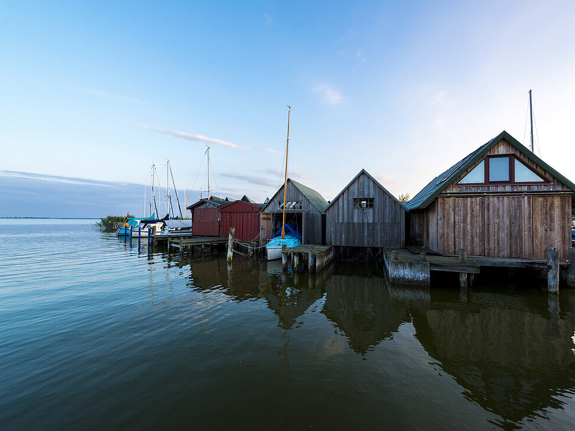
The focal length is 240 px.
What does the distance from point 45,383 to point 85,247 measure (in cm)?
3718

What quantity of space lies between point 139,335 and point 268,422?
235 inches

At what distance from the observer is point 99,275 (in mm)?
17258

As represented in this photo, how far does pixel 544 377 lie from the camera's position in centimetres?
578

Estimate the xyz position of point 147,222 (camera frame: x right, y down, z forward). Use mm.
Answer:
(-29987, 1539, 51719)

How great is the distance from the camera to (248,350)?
7.31 meters

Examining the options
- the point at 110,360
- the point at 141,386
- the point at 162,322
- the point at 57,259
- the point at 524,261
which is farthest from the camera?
the point at 57,259

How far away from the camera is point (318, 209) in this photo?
24.7 meters

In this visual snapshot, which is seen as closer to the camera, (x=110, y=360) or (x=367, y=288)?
(x=110, y=360)

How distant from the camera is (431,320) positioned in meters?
9.29

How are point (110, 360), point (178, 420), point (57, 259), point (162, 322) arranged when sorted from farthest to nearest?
point (57, 259)
point (162, 322)
point (110, 360)
point (178, 420)

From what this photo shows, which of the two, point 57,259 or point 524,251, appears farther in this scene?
point 57,259

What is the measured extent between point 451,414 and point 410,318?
17.1 feet

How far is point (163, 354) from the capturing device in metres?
7.00

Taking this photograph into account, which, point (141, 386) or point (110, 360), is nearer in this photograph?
point (141, 386)

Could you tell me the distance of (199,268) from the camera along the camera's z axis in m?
20.9

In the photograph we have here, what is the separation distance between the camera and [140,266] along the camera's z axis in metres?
21.0

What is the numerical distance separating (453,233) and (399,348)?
10388mm

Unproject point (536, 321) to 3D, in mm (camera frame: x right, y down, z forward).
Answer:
(9602, 4100, 8971)

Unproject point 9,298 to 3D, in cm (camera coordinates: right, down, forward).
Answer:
(-1387, 414, 1213)

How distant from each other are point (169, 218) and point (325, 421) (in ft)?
175

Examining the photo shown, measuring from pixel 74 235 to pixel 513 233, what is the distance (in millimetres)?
82319

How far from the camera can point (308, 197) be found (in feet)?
82.9
